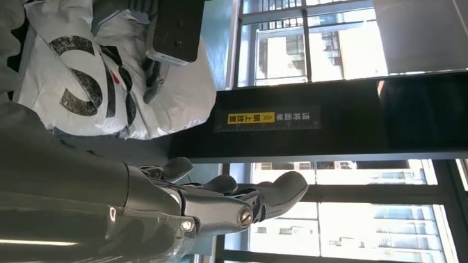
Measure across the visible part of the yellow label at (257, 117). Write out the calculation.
Physical span ≈ 8.9 cm
Endpoints: (228, 119), (274, 117)
Apparent span = √((274 - 228)² + (119 - 117)²) = 46 px
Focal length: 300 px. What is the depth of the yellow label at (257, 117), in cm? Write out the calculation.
Distance from the camera = focal length × physical span / apparent span = 300 × 8.9 / 46 = 58.0 cm
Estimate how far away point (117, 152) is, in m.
0.425
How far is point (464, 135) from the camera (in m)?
0.460
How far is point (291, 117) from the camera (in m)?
0.547
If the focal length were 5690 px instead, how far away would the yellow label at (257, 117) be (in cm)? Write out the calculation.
Distance from the camera = focal length × physical span / apparent span = 5690 × 8.9 / 46 = 1100.9 cm
